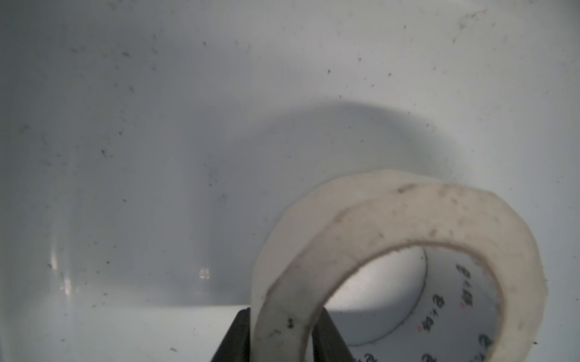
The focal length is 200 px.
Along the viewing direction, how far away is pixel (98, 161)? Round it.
0.08 m, roughly.

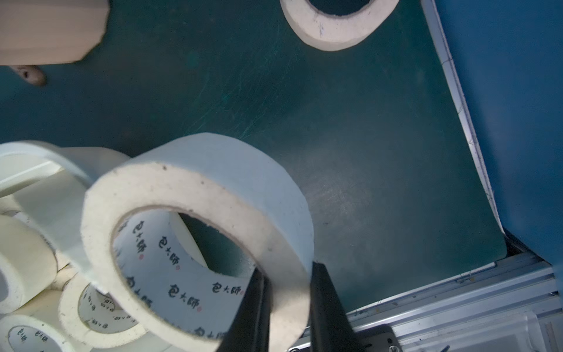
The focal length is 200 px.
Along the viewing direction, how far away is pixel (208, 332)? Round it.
0.11 m, roughly.

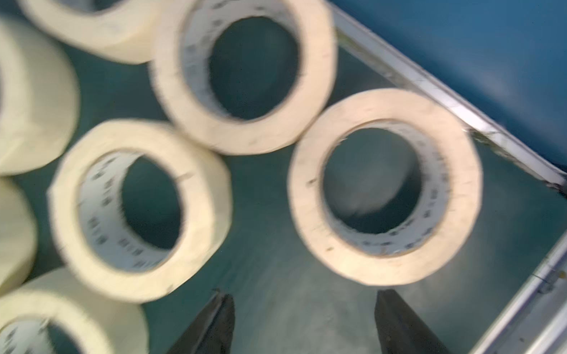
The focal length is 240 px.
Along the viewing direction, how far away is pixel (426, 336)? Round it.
0.07 m, roughly.

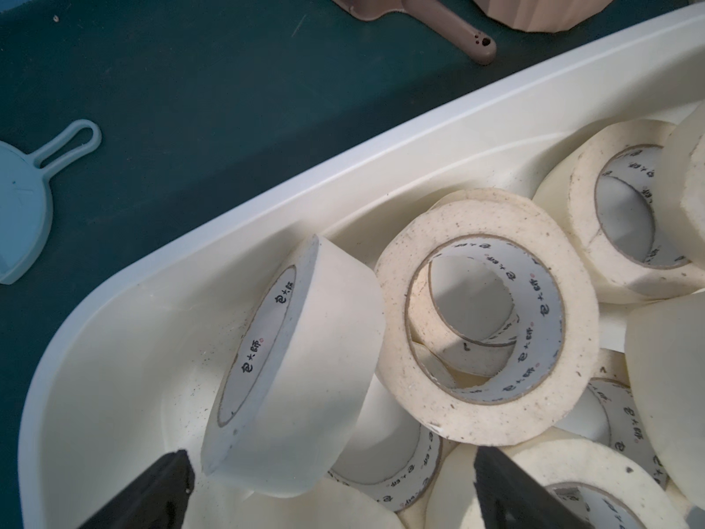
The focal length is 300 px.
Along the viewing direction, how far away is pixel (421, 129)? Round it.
0.16 m, roughly.

